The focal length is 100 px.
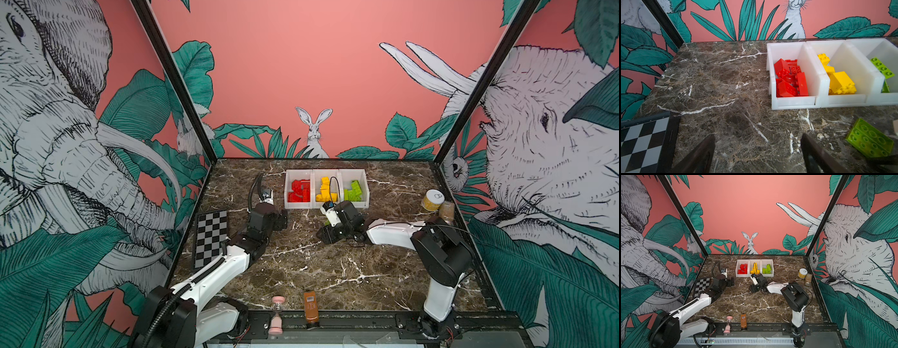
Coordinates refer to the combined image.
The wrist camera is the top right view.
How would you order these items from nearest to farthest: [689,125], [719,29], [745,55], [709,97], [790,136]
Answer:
[790,136] < [689,125] < [709,97] < [745,55] < [719,29]

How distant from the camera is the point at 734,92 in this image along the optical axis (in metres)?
0.30

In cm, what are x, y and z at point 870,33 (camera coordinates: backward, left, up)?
(-46.3, -54.7, 22.4)

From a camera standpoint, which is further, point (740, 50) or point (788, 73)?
point (740, 50)

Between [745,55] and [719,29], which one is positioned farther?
[719,29]

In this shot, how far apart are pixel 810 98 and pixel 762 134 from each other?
0.14m

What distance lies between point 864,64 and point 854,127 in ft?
0.48

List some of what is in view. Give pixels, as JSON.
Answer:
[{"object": "checkered board", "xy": [639, 142]}]

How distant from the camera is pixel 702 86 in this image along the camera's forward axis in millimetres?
316

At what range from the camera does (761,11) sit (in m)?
0.39

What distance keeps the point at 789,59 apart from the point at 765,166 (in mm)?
291

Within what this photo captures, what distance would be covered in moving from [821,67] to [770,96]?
150 millimetres

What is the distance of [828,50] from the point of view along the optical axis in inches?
12.34

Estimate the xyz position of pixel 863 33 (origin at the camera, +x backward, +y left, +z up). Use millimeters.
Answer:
(-465, -514, 222)

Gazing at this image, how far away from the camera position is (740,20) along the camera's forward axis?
16.45 inches

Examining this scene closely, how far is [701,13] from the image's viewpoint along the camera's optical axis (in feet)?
1.30

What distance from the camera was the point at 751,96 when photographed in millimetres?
291

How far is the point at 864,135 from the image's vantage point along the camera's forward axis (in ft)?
0.71
